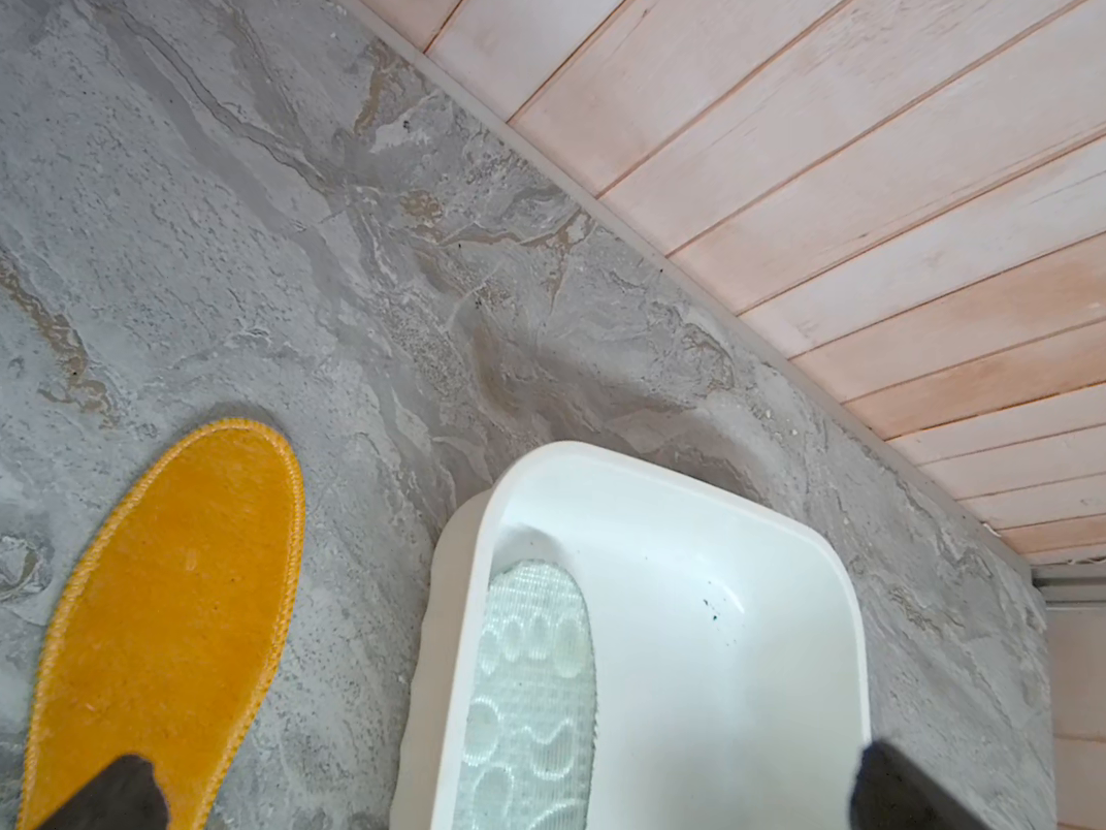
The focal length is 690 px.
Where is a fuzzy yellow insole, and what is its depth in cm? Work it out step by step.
Location: (165, 637)
Edge pixels: (43, 652), (249, 726)
Size in pixels = √((249 - 43)² + (726 - 652)²) = 219 px
True size ≈ 7.4 cm
Depth = focal length · true size / size in pixels = 690 · 7.4 / 219 = 23.3 cm
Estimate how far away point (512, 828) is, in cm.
29.7
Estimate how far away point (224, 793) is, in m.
0.257
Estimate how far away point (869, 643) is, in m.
0.486
